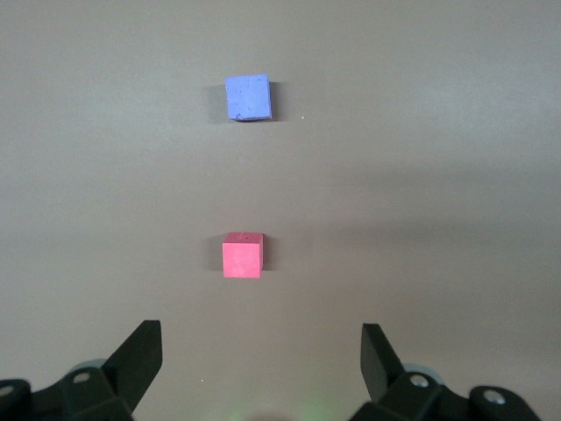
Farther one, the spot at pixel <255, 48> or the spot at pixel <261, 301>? the spot at pixel <261, 301>
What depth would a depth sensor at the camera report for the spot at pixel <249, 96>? ~49.0 centimetres
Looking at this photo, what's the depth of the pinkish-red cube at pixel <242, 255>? ~54.4 centimetres
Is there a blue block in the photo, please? Yes, there is a blue block resting on the surface.
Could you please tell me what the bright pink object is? It is a small pink cube.
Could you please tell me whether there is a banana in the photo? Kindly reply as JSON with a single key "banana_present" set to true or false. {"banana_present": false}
